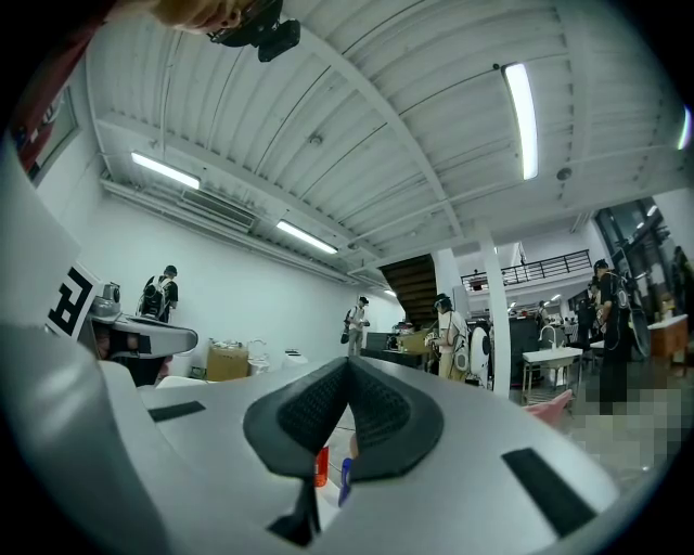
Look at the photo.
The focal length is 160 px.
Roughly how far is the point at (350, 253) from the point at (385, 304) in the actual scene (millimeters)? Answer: 3190 mm
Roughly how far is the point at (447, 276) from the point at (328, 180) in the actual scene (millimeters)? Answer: 2915 mm
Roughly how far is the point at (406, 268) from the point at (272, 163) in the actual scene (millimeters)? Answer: 3310 mm
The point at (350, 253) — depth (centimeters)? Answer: 374 cm
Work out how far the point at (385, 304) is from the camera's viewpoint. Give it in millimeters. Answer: 6128 mm
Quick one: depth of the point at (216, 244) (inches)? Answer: 102 in
